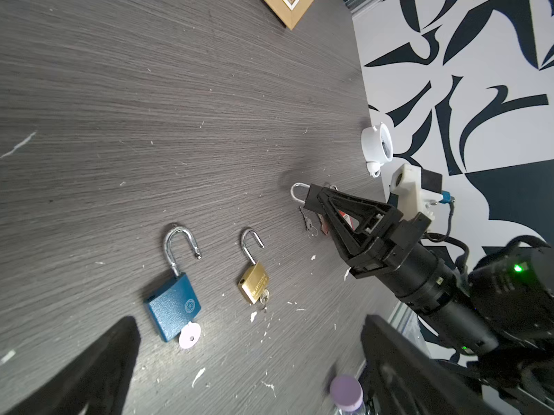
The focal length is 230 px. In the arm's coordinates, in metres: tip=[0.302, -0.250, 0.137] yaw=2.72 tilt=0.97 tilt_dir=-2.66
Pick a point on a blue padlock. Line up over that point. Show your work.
Blue padlock: at (174, 306)
Going straight down, the gripper lands at: (140, 297)
Offset right in the image ≈ 0.022 m
Offset up in the image ≈ -0.007 m
Image right, in the arm's axes = (cos(yaw), sin(yaw)) = (cos(2.72), sin(2.72)) = (-0.912, 0.409)
Image up, in the arm's axes = (-sin(yaw), cos(yaw)) = (-0.409, -0.912)
Move = offset right × image right + offset up × image up = 0.022 × (-0.912, 0.409) + (-0.007) × (-0.409, -0.912) = (-0.017, 0.015) m
New position = tip + move = (0.302, -0.250) + (-0.017, 0.015) = (0.285, -0.235) m
Length of the move = √((-0.017)² + 0.015²) = 0.023 m
Already lined up (within 0.02 m)? 0.023 ≥ 0.02, so no
